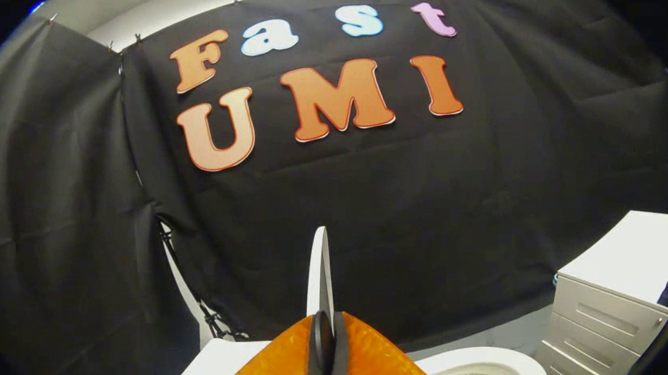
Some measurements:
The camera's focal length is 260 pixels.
Question: Quick one: depth of the surface at (283, 192) (centimetres)? Answer in JSON.
Answer: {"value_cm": 96.2}

Question: If you stretched a string from the surface at (457, 292) straight to the surface at (283, 192), how long would it be (centimetres)? Answer in JSON.
Answer: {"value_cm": 89.8}

Question: Estimate depth: the surface at (488, 284). Measure in centimetres. Answer in JSON.
Answer: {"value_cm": 99.5}

Question: Need depth of the surface at (457, 292) from the camera. Measure in centimetres. Answer in JSON.
Answer: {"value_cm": 99.4}

Question: depth of the surface at (366, 58)
Measure in centimetres. Answer in JSON.
Answer: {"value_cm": 93.0}

Question: How far is it from the surface at (488, 284) over to the surface at (366, 58) (centimetres)? Answer in JSON.
Answer: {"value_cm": 124.7}

